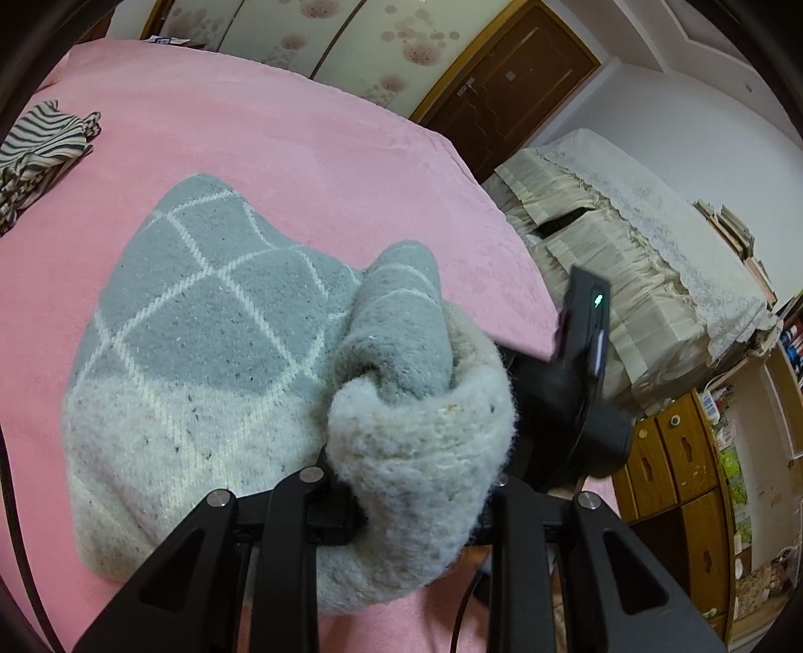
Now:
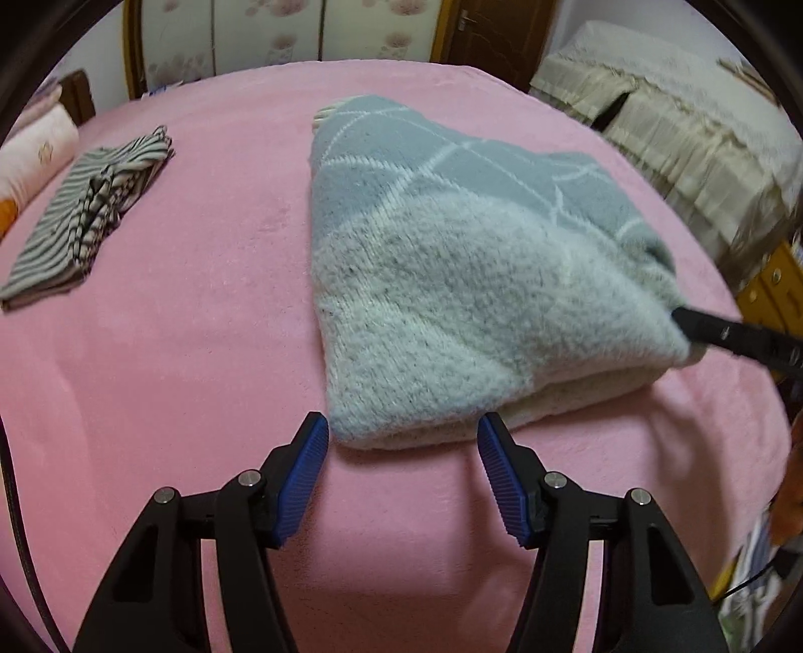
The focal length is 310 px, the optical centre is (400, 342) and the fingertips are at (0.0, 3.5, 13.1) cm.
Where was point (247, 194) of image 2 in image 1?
[99, 261]
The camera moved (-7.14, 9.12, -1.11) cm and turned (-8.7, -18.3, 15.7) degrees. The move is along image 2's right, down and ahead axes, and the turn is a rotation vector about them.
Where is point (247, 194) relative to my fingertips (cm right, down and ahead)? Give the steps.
In image 1: (99, 261)
Lens distortion: too large to triangulate
Depth by eye ~ 22.6 cm
Right of the camera ~ -13.5 cm
Down from the camera ~ -13.0 cm
Offset = (right, down, depth) - fingertips = (-13.5, -13.0, 22.6) - (0.0, 3.5, 13.1) = (-13.5, -16.5, 9.5) cm
Between the fingers? no
